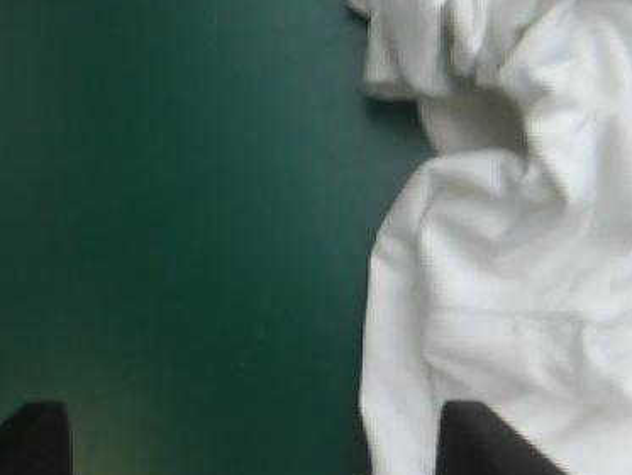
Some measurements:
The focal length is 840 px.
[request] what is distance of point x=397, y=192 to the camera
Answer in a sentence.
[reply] The camera is 12.6 in from point x=397, y=192.
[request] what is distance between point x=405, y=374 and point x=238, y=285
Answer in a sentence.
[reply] I get 2.8 in.
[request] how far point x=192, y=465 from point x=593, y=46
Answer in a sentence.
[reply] I get 8.3 in.
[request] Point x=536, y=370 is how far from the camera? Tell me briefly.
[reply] Around 11.6 in.
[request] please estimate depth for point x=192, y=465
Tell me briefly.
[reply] Estimated at 12.5 in.
